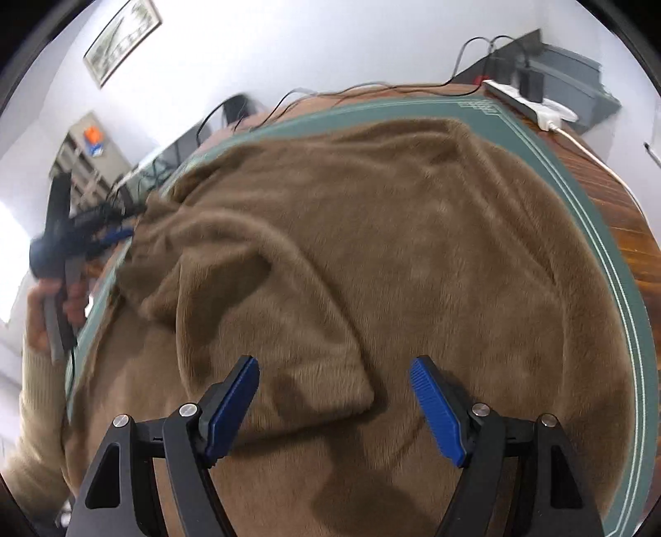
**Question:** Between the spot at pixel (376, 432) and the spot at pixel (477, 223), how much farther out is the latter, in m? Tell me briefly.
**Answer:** 0.030 metres farther.

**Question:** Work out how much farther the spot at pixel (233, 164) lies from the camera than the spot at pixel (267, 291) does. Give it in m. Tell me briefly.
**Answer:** My estimate is 0.133 metres.

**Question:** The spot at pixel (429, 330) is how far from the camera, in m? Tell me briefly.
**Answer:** It's about 0.127 metres away.

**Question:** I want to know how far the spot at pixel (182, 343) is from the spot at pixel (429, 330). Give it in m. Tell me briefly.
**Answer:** Roughly 0.152 metres in a straight line.

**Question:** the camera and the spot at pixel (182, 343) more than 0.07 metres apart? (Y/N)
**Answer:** Y

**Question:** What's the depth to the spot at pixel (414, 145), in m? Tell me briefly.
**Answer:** Roughly 0.199 metres.

